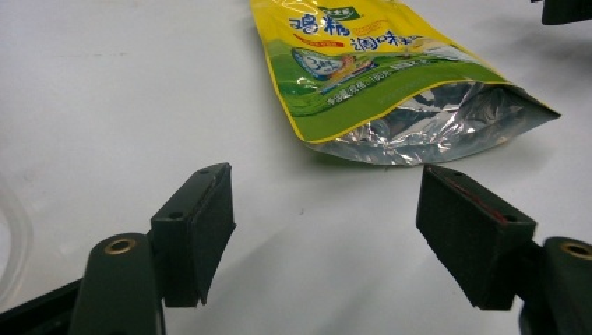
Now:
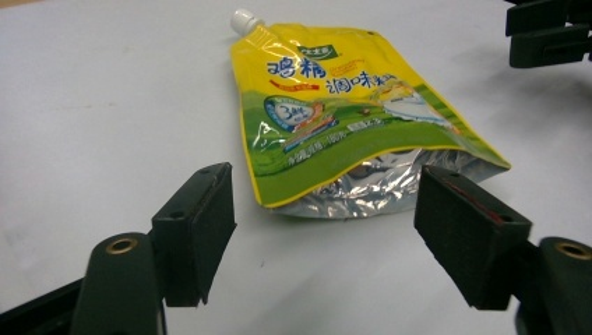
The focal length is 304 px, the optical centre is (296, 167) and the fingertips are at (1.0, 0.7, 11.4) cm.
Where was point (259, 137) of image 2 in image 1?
[290, 82]
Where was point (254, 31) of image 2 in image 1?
out of view
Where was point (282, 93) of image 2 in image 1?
[307, 47]
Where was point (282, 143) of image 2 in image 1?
[316, 88]
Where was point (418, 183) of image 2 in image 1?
[461, 134]
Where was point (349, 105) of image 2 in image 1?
[383, 55]
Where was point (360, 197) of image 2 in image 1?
[401, 147]
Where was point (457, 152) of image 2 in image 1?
[502, 98]
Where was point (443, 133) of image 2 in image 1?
[493, 73]
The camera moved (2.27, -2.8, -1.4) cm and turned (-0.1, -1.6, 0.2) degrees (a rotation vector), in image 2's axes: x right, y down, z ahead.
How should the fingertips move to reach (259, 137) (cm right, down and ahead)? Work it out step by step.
Match in image 1: (290, 82)
Lens distortion: small
Corrected for the turn = (290, 82) rotated by (0.1, 1.6, -0.2) degrees = (298, 81)
Parallax in y = 81 - 137 = -56 px
Pixels from centre = 81 - 167 = -86 px
Depth = (focal length * move down - pixels from centre * move ahead) / parallax = (304 * (-2.8) - (-86) * (-1.4)) / (-56) = (-851.2 - 120.4) / (-56) = -971.6 / (-56) = 17.4 cm
Right of the camera = (x - centre x) * depth / focal length = (259 - 296) * 17.4 / 304 = -2.1 cm
Down from the camera = (y - centre y) * depth / focal length = (137 - 167) * 17.4 / 304 = -1.7 cm
Offset = (right, down, depth) - fingertips = (-2.1, -1.7, 17.4) - (1.0, 0.7, 11.4) = (-3.1, -2.4, 6.0) cm
Between the fingers? no
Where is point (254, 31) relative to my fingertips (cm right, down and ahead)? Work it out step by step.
Match in image 1: out of view, so can't triangulate
Depth by eye: about 24.3 cm
Right of the camera = (x - centre x) * depth / focal length = (254 - 296) * 24.3 / 304 = -3.4 cm
Down from the camera = (y - centre y) * depth / focal length = (31 - 167) * 24.3 / 304 = -10.9 cm
Offset = (right, down, depth) - fingertips = (-3.4, -10.9, 24.3) - (1.0, 0.7, 11.4) = (-4.4, -11.6, 12.9) cm
Between the fingers? no
